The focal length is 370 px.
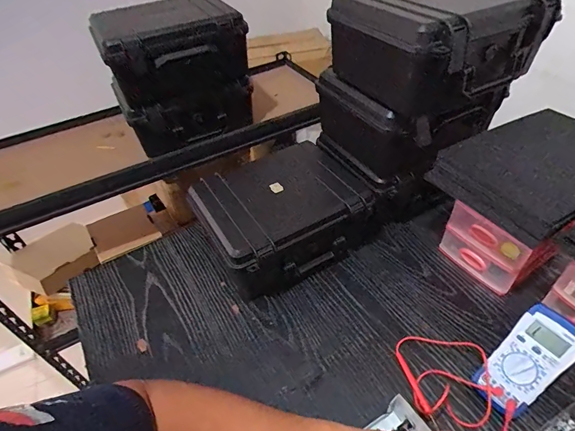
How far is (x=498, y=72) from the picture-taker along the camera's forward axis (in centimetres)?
53.9

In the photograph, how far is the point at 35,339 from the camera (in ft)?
2.94

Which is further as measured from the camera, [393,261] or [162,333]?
[393,261]

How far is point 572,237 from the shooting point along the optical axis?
45.0 centimetres

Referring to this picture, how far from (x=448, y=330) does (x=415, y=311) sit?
54mm

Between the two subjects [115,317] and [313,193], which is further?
[313,193]

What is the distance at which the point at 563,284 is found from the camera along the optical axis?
0.52 m

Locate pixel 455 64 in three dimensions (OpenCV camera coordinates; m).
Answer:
(0.216, -0.195, 0.473)

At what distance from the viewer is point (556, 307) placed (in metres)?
0.54

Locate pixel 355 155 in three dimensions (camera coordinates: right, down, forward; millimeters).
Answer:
(124, -109, 669)

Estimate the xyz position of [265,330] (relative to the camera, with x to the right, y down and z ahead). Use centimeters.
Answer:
(-3.4, 18.0, 57.7)

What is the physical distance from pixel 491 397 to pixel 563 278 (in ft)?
0.66

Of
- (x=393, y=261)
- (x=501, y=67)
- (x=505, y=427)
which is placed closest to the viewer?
(x=505, y=427)

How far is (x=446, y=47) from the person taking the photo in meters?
0.46

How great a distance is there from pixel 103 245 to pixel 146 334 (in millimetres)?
531

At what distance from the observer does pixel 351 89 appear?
24.54 inches

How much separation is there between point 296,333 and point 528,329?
1.023 ft

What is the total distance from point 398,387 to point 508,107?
2.411 ft

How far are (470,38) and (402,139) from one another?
164mm

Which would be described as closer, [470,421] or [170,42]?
[470,421]

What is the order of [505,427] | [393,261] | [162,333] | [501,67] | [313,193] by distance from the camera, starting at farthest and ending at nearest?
[313,193] → [393,261] → [162,333] → [501,67] → [505,427]

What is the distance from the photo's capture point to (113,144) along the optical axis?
0.95 metres

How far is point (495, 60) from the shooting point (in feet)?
1.71
